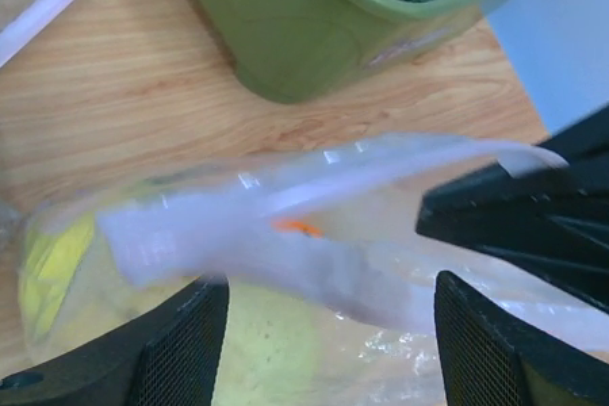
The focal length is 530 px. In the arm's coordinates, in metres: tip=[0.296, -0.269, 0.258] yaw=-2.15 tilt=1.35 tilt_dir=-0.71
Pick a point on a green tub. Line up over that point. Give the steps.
Green tub: at (305, 29)
Going straight down, the gripper lands at: (146, 390)
Offset right in the picture ≈ 0.050 m
Offset up in the picture ≈ 0.238 m
Picture right, in the arm's axes = (cos(yaw), sin(yaw)) = (cos(-2.15), sin(-2.15)) = (-0.547, -0.837)
Picture up, in the arm's axes = (-sin(yaw), cos(yaw)) = (0.837, -0.547)
Move = offset right · picture right + offset up · picture up = 0.050 · (-0.547, -0.837) + 0.238 · (0.837, -0.547) = (0.172, -0.172) m
New position = tip + move = (0.296, -0.269) + (0.172, -0.172) = (0.468, -0.441) m
Length of the move = √(0.172² + (-0.172)²) = 0.243 m
Lined up before moving (within 0.02 m)? 0.243 ≥ 0.02, so no
